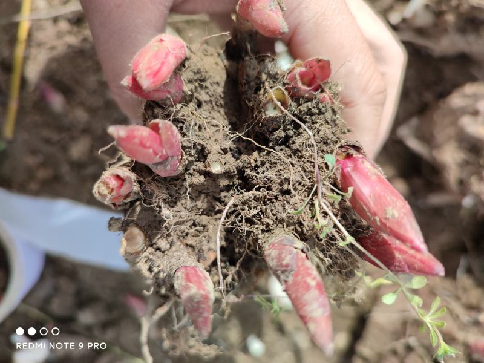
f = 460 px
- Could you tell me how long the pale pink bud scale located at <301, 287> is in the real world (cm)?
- ~3.7 cm
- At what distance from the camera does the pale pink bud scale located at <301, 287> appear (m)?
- ~0.135 m
